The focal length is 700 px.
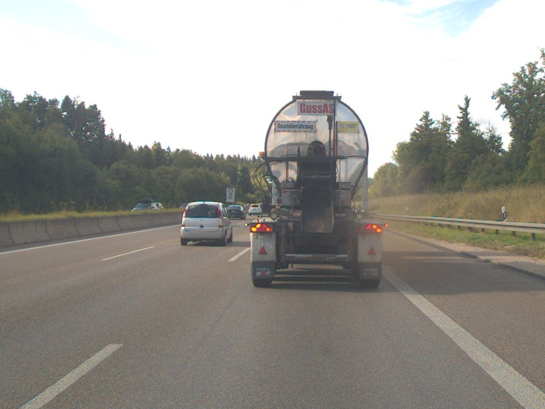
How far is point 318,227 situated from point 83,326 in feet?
16.0

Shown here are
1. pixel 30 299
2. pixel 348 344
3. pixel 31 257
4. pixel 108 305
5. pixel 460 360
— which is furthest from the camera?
pixel 31 257

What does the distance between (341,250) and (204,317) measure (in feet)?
12.6

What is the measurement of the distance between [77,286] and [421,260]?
10.0 metres

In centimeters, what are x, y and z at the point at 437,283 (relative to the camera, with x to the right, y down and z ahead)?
(329, 149, 1379)

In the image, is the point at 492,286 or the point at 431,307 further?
the point at 492,286

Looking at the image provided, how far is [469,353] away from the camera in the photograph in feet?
23.5

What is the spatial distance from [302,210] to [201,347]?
562cm

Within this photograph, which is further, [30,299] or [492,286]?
[492,286]

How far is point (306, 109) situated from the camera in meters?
13.3

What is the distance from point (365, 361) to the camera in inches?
270

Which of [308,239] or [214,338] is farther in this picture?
[308,239]

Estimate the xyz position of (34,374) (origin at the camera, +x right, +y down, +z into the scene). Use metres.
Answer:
(-2.14, 1.46, 6.43)

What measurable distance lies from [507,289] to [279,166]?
4788 millimetres

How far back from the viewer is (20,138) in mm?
77587

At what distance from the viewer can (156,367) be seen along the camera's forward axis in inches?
260

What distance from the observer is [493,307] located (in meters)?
10.4

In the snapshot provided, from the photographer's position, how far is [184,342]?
785 cm

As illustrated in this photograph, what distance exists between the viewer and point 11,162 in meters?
73.6

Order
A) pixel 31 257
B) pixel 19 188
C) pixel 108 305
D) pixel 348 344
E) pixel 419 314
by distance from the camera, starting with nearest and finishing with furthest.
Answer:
1. pixel 348 344
2. pixel 419 314
3. pixel 108 305
4. pixel 31 257
5. pixel 19 188

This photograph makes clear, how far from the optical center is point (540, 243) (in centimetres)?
2184

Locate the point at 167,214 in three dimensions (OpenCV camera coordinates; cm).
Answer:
(-776, 69, 5265)

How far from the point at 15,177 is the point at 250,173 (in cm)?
7096
